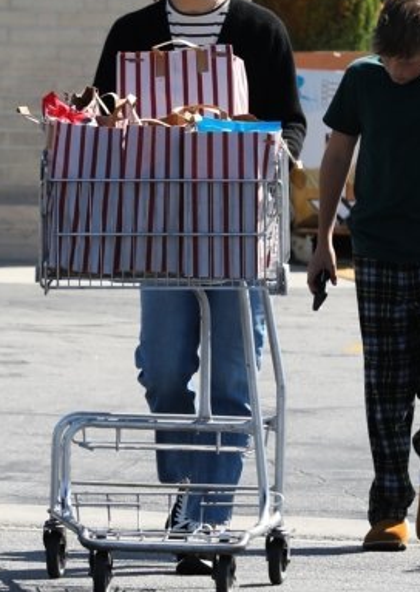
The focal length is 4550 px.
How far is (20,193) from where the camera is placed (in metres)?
30.4

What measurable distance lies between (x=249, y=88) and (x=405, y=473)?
1331 millimetres

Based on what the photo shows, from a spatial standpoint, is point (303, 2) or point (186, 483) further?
point (303, 2)

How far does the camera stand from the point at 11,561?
43.6 feet

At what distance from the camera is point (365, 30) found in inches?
1236

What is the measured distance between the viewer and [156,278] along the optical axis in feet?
38.7

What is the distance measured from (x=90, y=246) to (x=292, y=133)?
4.20 ft

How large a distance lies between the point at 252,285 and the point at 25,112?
2.49ft

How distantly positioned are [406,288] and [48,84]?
17.3 metres

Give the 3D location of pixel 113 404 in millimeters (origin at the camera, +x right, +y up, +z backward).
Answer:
(-402, -450, -18988)

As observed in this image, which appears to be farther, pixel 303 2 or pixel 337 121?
pixel 303 2

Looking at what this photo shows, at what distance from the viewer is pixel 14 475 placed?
16079 mm

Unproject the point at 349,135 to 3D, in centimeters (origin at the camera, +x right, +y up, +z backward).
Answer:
(41, 48, -1348)

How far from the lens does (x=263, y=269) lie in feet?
38.7

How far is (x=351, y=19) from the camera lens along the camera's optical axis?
102 feet

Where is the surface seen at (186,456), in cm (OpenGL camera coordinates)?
(-7, -46, -1308)

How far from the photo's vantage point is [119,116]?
12129 millimetres

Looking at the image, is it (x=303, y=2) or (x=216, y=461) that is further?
(x=303, y=2)

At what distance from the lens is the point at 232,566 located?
12.1m

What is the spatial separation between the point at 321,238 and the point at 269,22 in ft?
2.29

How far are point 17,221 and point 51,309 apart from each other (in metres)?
5.36
